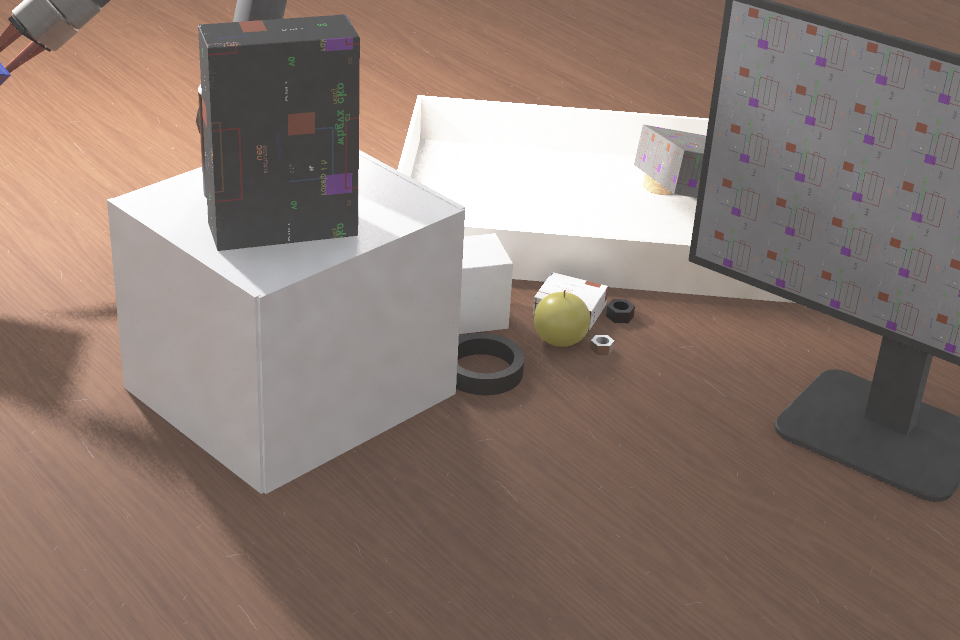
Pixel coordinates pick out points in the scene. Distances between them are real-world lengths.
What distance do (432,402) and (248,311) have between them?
1.116ft

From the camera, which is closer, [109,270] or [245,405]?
[245,405]

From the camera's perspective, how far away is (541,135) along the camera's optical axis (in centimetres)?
241.4

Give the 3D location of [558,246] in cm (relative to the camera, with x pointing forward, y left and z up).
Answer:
(206.6, -10.5, 9.8)

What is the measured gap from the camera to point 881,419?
1838 millimetres

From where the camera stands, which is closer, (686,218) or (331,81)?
(331,81)

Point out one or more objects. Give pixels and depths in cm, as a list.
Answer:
- nut [620, 311]: 201.1 cm

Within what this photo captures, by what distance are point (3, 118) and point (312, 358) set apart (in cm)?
102.6

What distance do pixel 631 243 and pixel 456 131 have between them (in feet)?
1.570

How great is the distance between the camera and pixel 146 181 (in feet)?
7.475

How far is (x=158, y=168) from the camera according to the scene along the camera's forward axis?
2314 millimetres

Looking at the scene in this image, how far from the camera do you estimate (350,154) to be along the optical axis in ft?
5.290

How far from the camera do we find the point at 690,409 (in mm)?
1865

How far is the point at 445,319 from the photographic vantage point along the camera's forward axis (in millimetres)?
1791

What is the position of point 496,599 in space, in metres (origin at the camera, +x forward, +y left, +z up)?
(1.571, -0.017, -0.284)

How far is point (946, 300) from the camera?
67.26 inches

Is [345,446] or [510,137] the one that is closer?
[345,446]

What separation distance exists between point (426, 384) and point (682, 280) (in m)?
0.444
